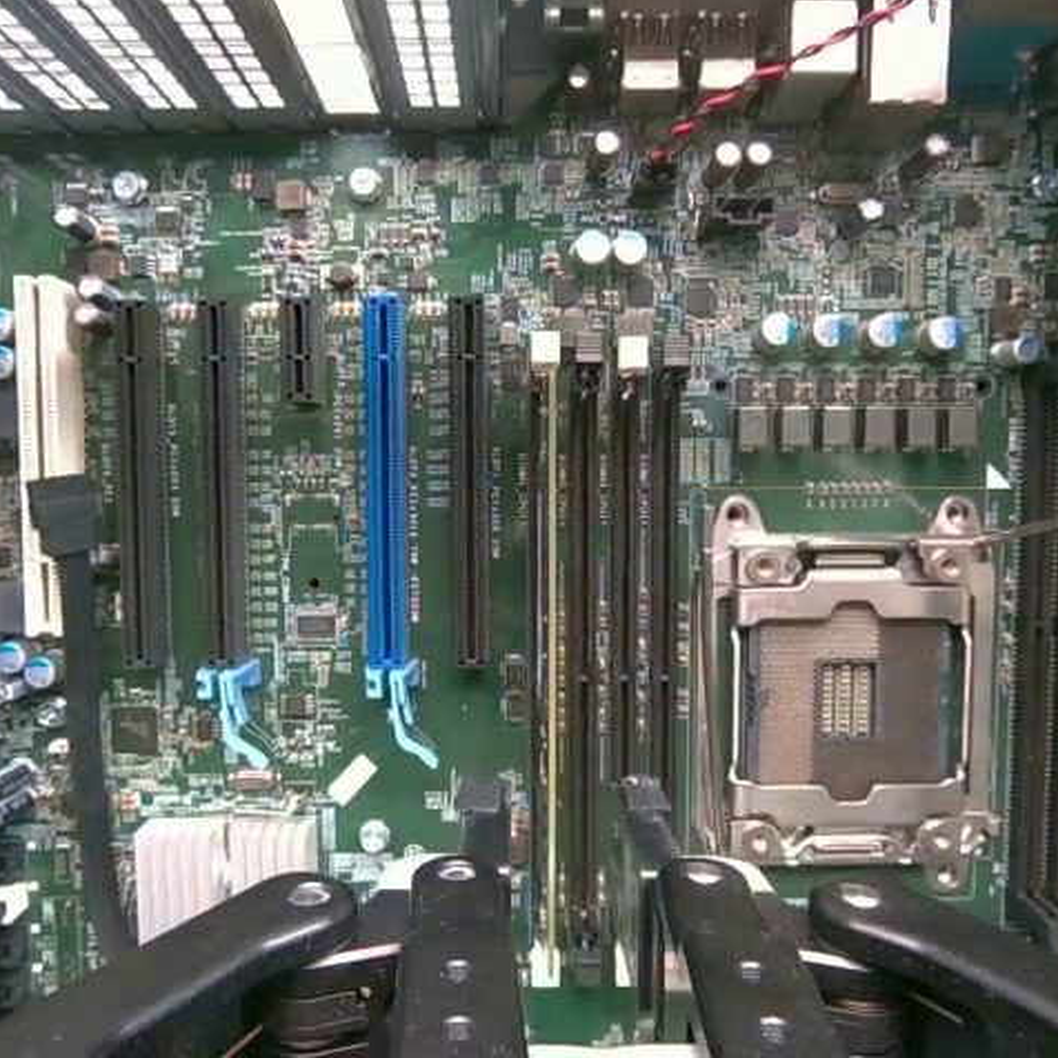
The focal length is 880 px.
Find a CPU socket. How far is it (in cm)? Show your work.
Location: (850, 645)
Endpoints: (847, 536), (847, 863)
Apparent size = 863 - 536 = 327 px
Real size ≈ 8.4 cm
Depth = focal length * real size / apparent size = 880 * 8.4 / 327 = 22.6 cm
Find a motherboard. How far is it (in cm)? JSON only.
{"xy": [445, 425], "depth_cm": 22.3}
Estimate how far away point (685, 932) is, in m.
0.093
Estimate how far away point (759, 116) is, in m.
0.214
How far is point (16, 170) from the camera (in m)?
0.218
